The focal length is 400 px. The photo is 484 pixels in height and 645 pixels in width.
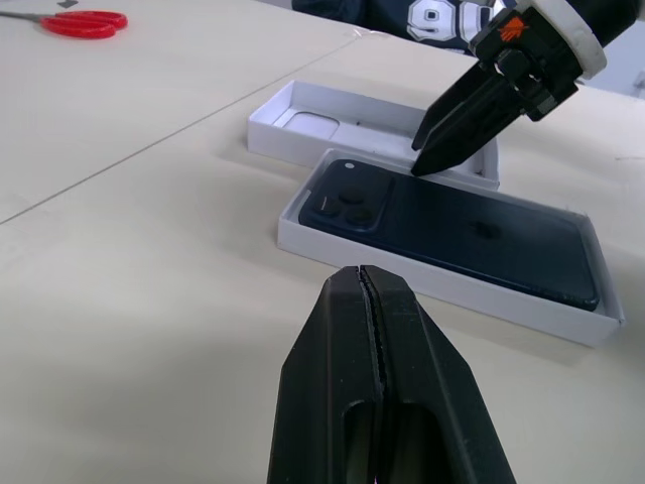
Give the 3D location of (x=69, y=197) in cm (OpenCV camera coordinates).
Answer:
(-15.1, -2.7, 23.4)

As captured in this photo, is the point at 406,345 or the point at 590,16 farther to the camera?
the point at 590,16

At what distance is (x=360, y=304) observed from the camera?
7.3 cm

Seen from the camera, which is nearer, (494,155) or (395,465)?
(395,465)

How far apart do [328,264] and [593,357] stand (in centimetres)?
14.3

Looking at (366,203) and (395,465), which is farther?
(366,203)

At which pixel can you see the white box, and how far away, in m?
(339,255), 0.213 m

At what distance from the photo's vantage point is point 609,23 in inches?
7.93

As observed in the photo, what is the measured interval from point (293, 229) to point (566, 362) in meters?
0.15

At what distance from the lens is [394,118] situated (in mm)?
346

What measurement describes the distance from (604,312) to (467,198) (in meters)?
0.10

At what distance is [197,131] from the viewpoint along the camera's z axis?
1.027 ft

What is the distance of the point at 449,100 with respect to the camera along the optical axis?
0.865 ft

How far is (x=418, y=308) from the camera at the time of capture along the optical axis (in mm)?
74

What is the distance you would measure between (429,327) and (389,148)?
10.90 inches

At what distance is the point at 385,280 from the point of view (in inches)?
3.25

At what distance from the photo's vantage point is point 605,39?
0.21 metres

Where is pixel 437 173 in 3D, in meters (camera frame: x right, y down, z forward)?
(0.078, -0.047, 0.269)
